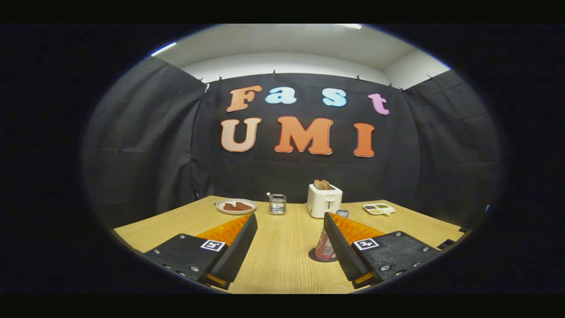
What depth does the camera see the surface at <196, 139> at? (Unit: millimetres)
Roughly 1000 mm.
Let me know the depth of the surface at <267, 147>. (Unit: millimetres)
Roughly 982 mm.
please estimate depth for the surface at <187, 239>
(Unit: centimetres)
Roughly 6.8 cm.
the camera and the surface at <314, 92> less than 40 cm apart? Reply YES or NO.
NO.
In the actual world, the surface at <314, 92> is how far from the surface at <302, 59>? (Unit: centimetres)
Roughly 73.6 cm.
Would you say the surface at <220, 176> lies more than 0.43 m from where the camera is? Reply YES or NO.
YES.
